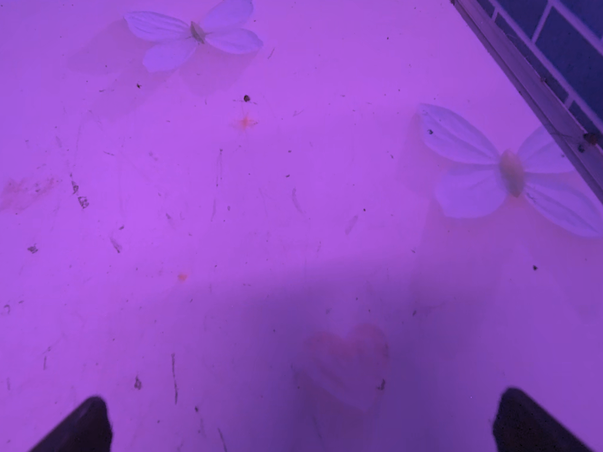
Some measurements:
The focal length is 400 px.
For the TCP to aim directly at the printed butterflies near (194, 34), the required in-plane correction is 0.08 meters to the left and 0.04 meters up.
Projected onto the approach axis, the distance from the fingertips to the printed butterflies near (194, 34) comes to 0.27 meters.
